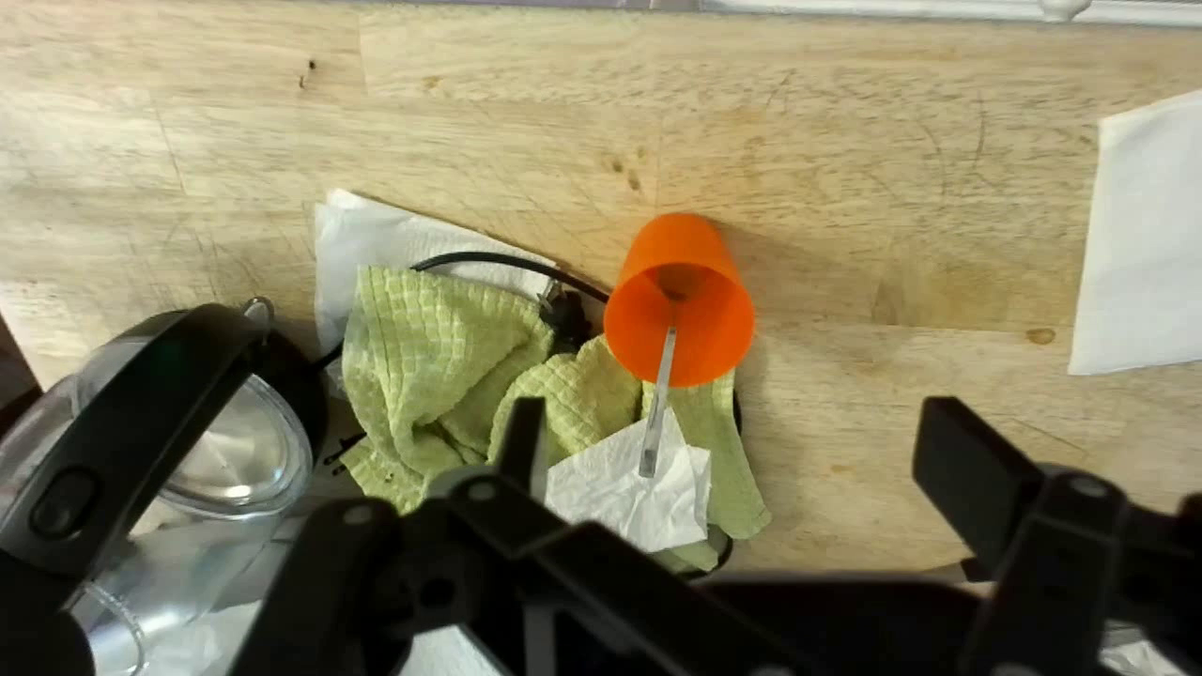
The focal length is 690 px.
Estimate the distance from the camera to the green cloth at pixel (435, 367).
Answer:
Approx. 40 cm.
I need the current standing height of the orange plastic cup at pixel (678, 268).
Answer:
Approx. 10 cm.
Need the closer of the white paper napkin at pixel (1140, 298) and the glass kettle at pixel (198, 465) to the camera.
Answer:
The white paper napkin.
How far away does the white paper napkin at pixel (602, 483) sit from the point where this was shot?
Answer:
Approx. 41 cm.
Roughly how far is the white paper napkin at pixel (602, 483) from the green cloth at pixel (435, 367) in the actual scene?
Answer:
Approx. 12 cm.
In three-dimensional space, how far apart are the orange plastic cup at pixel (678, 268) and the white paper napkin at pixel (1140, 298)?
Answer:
Approx. 28 cm.
